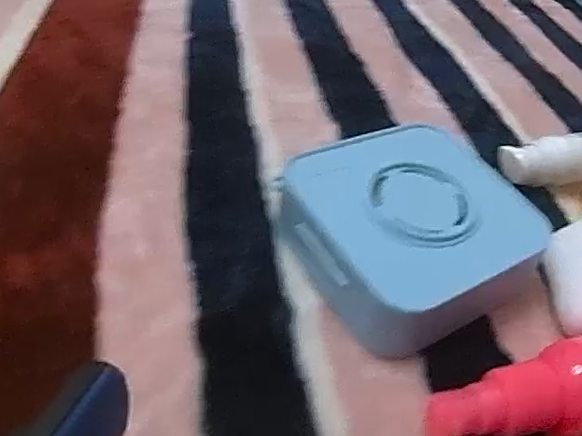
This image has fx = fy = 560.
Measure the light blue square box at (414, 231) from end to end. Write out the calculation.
Physical span ~ 8.4 cm
Edges: (346, 139), (479, 318)
Apparent span = sqrt((479 - 346)**2 + (318 - 139)**2) = 223 px
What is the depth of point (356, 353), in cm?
17.5
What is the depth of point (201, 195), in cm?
21.7
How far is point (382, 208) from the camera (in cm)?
19.0
